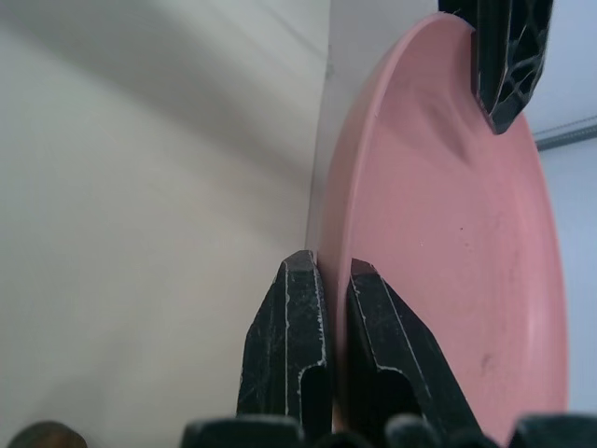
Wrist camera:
Query: Which is closest to the camera between the spot at (x=345, y=207) and the spot at (x=542, y=239)?
Result: The spot at (x=345, y=207).
Query: Relative to the spot at (x=361, y=425), how far back does the spot at (x=253, y=31) sit? (Unit: inches)
Result: 8 in.
Query: Tell me the distance between the spot at (x=495, y=336) and the spot at (x=361, y=425). (Unit: inches)
Result: 6 in.
Query: Depth to the spot at (x=397, y=260), please. (Unit: inches)
Result: 5 in.
Query: what's the real distance the spot at (x=228, y=123) to the spot at (x=345, y=207)
(Unit: inches)
Result: 7 in.
Query: What distance separates the spot at (x=228, y=123) from the camera? (Unit: inches)
Result: 9 in.
